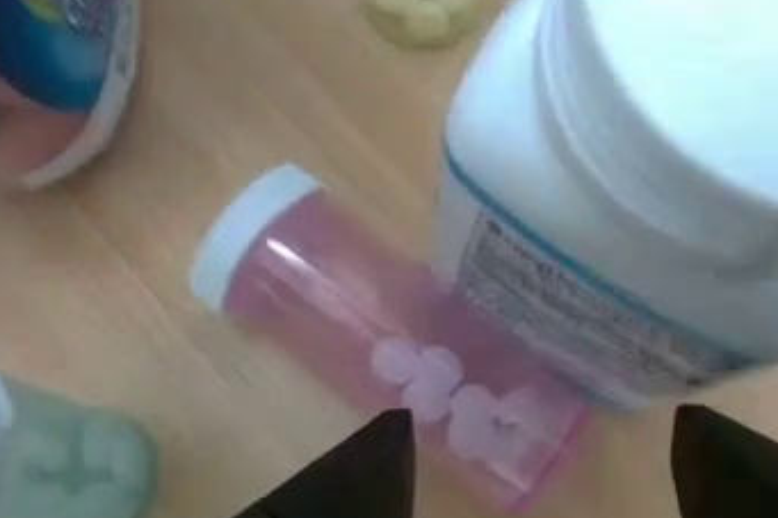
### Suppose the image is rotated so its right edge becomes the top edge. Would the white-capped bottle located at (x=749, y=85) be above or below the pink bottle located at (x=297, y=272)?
above

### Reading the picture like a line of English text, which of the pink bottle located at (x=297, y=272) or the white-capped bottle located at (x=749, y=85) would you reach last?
the white-capped bottle

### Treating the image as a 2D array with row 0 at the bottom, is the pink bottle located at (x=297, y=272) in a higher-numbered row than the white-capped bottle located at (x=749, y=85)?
no

